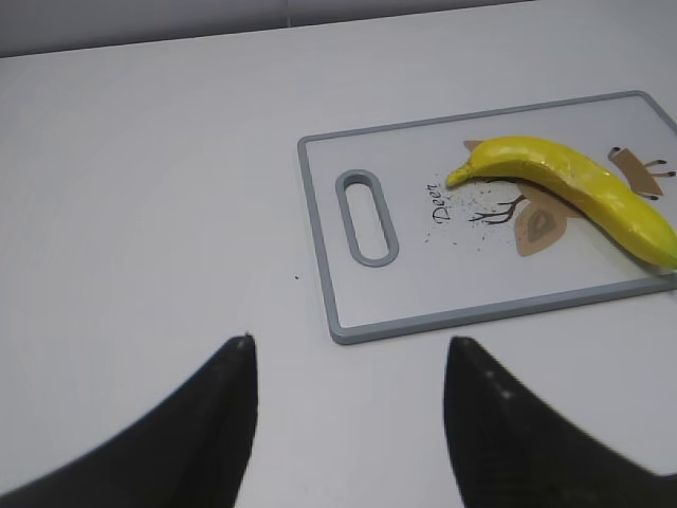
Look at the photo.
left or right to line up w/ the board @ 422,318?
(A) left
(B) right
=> B
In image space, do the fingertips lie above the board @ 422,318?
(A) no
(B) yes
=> A
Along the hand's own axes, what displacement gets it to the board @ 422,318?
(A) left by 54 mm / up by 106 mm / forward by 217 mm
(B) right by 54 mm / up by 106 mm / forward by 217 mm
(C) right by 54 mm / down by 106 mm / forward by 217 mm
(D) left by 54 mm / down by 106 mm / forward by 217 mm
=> C
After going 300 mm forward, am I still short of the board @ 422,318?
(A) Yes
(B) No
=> B
